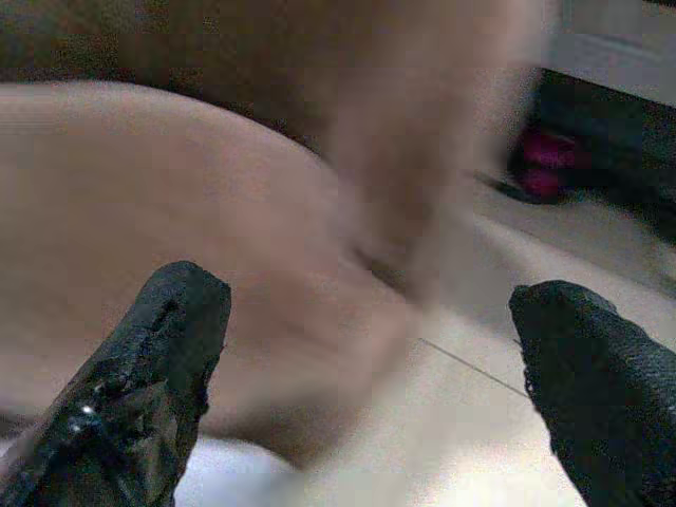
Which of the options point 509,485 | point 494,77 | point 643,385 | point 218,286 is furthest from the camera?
point 509,485

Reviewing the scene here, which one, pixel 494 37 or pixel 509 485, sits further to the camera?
pixel 509 485

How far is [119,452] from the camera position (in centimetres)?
5.7

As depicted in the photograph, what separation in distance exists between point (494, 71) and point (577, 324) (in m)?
0.30

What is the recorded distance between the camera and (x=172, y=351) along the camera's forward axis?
6.7 centimetres

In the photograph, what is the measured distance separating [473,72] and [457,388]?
603 millimetres

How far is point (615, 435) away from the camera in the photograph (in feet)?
0.21

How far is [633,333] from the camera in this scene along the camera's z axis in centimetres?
7.1

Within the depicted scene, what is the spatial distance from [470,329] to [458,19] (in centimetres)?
66.2

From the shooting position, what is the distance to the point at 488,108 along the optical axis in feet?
1.08

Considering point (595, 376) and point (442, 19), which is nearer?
point (595, 376)

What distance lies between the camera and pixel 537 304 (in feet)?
0.30

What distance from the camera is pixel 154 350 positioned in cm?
6.5

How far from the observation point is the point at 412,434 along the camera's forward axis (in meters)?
0.70

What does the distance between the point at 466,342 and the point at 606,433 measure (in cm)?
83.0

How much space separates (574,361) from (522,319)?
0.02 meters

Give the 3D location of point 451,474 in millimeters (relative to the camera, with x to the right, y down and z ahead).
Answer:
(177, 351, 659)

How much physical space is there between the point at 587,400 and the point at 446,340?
31.95 inches

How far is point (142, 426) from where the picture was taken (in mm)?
60

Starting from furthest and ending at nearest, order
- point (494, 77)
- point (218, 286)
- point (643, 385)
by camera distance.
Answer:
point (494, 77) → point (218, 286) → point (643, 385)

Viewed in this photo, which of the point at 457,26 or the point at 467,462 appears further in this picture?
the point at 467,462

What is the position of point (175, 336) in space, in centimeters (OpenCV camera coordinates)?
(-2.6, 1.4, 6.9)

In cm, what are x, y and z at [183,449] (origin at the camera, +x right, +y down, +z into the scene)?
(-2.7, 3.4, 7.3)
